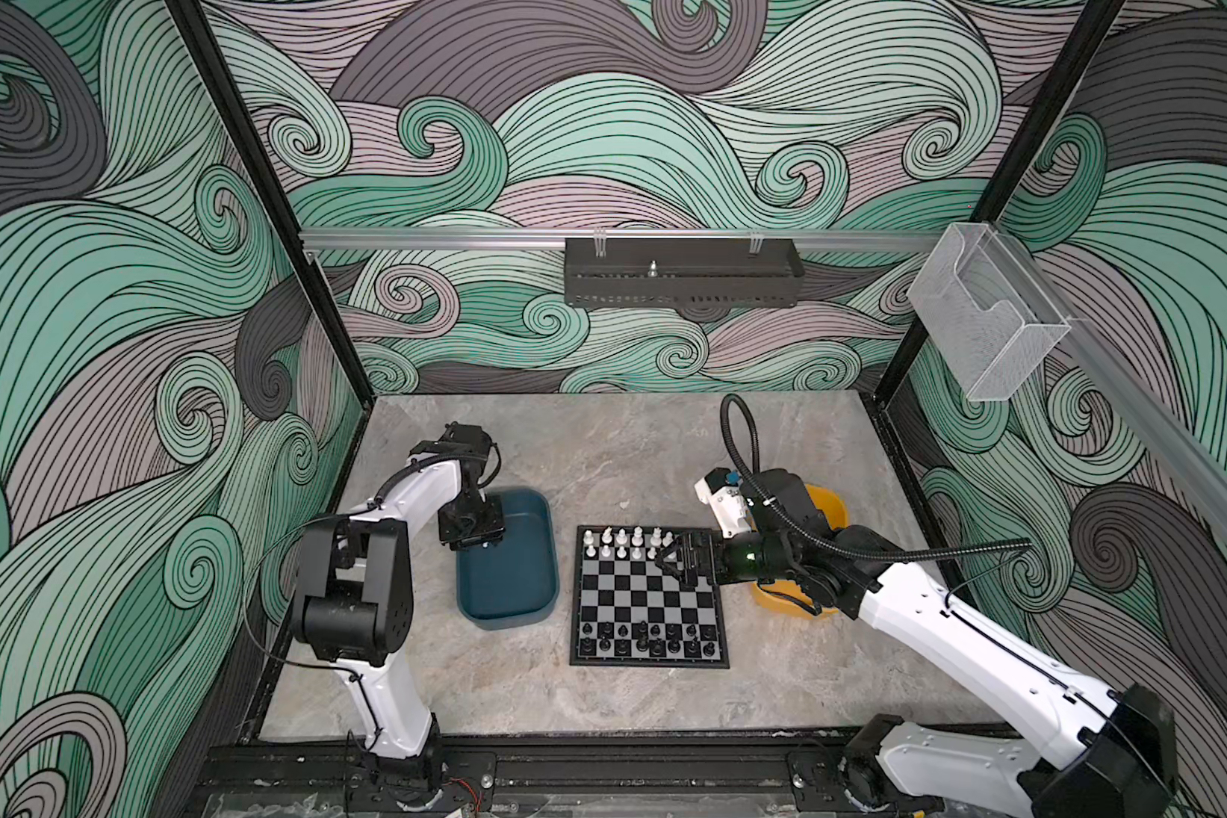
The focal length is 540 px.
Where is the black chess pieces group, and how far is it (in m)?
(638, 638), 0.850 m
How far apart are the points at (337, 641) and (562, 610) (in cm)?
46.4
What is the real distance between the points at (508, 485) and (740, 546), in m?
0.55
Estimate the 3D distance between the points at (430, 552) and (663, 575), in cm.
42.2
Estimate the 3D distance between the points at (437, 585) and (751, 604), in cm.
54.2
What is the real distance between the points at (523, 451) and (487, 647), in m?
0.42
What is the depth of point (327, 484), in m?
1.12
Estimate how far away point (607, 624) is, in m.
0.86
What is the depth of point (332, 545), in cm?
50.7
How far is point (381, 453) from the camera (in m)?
1.14
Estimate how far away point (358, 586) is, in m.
0.52
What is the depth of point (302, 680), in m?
0.84
